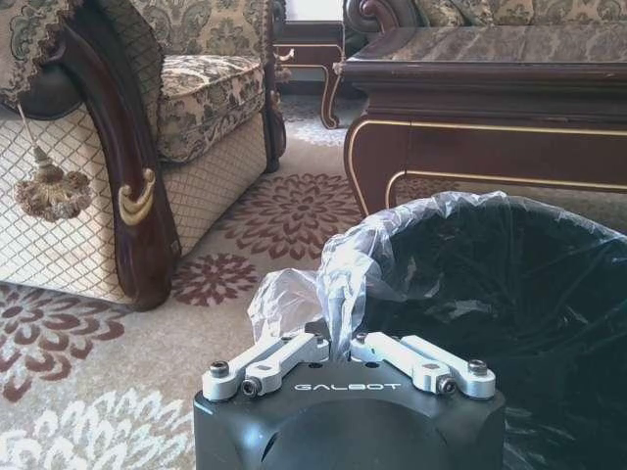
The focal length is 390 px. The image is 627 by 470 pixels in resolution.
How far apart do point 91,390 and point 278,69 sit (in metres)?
1.297

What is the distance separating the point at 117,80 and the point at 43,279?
427mm

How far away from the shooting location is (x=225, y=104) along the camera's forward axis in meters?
0.937

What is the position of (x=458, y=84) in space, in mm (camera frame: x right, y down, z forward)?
(219, -239, 585)

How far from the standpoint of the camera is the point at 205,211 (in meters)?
1.008

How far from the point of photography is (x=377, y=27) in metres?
1.562

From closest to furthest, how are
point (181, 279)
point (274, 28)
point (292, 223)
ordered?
point (181, 279), point (292, 223), point (274, 28)

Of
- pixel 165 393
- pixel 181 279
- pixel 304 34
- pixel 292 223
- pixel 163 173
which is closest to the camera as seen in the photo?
pixel 165 393

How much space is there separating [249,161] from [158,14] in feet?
1.820

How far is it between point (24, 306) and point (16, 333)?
0.087 m

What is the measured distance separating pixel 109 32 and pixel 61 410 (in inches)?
24.64

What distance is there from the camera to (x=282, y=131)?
1.438 m

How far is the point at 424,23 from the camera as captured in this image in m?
1.575

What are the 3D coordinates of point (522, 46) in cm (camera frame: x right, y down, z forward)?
(38.7, -36.3, 71.1)

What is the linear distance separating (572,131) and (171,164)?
76.2cm

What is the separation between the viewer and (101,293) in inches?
29.75

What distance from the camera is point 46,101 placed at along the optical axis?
537 millimetres

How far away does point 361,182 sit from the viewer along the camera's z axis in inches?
29.08

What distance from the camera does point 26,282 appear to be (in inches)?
31.14

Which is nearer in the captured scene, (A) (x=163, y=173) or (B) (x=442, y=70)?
(B) (x=442, y=70)

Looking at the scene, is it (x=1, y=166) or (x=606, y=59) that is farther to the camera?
(x=1, y=166)

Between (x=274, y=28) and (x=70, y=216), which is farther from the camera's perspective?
(x=274, y=28)

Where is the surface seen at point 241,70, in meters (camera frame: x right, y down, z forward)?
(-0.192, -0.448, 1.010)
